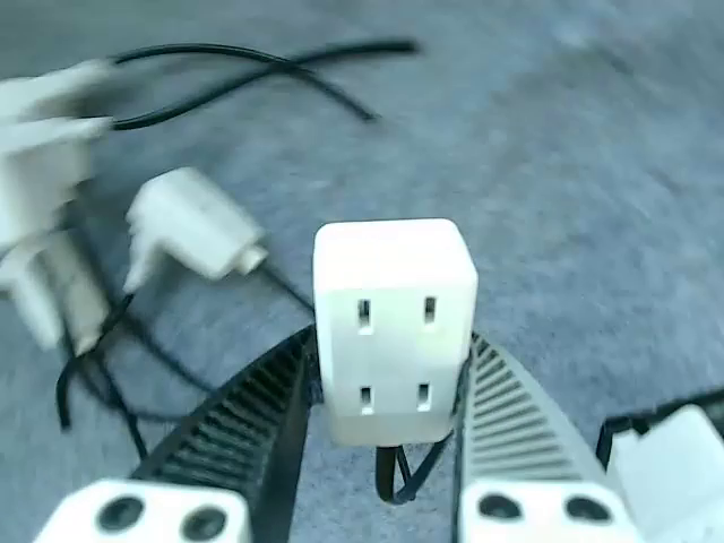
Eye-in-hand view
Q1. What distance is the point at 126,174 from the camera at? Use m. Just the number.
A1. 0.243

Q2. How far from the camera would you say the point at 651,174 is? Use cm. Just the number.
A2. 19.5

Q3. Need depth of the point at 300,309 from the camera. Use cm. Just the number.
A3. 24.5

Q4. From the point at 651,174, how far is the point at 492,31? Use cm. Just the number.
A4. 8.1

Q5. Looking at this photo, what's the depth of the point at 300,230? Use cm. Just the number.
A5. 23.2

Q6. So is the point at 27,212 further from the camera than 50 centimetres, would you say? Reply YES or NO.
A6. NO

